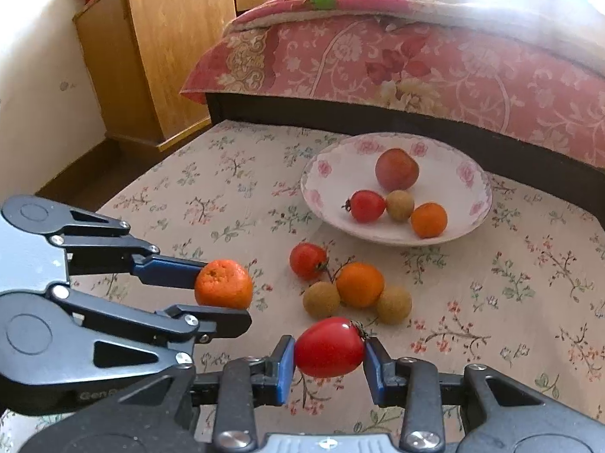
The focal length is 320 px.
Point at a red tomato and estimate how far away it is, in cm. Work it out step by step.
Pixel: (330, 347)
Edges: (330, 317), (330, 378)
Span in the image = 378 − 317 = 61 px
Actual span ≈ 2.8 cm
Depth = focal length × actual span ÷ span in the image = 320 × 2.8 ÷ 61 = 14.7 cm
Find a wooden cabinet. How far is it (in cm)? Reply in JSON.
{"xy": [160, 51], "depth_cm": 61.8}
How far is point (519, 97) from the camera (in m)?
0.27
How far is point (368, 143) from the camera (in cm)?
34.7
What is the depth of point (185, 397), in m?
0.07
